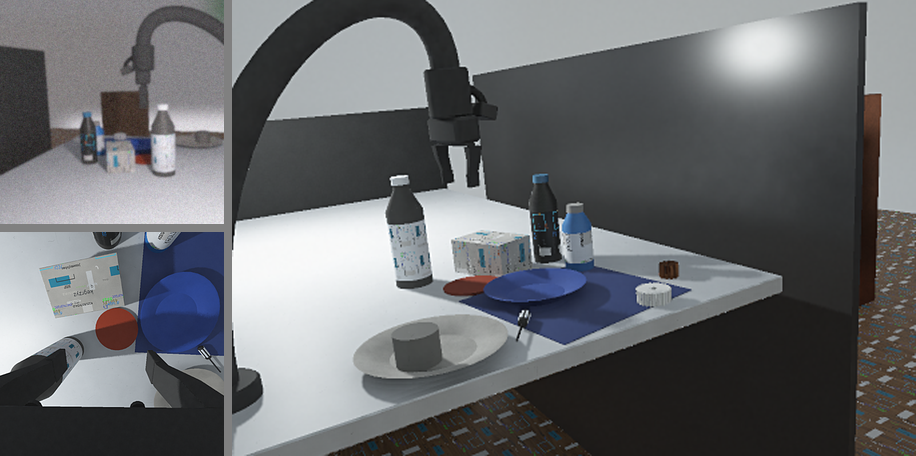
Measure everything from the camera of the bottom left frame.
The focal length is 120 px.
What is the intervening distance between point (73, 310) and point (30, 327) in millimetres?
152

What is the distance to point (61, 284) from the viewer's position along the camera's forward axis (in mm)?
202

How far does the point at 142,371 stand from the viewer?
12.20 inches

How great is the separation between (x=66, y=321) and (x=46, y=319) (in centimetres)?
4.5

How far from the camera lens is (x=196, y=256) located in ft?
0.742

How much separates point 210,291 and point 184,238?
11.4 cm

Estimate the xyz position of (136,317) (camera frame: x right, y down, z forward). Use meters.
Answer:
(0.058, -0.060, 0.271)

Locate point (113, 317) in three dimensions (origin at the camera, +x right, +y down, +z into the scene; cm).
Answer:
(0.5, -5.8, 26.9)

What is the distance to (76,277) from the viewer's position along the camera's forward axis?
19.7 centimetres

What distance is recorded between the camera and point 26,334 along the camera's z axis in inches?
11.85

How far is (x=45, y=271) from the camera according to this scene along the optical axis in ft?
0.650

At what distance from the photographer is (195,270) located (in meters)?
0.233

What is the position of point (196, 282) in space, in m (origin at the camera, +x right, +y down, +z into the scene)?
(0.168, -0.121, 0.226)

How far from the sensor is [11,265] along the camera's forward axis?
259 millimetres

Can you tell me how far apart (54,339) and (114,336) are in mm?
147

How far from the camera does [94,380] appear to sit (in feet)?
1.075
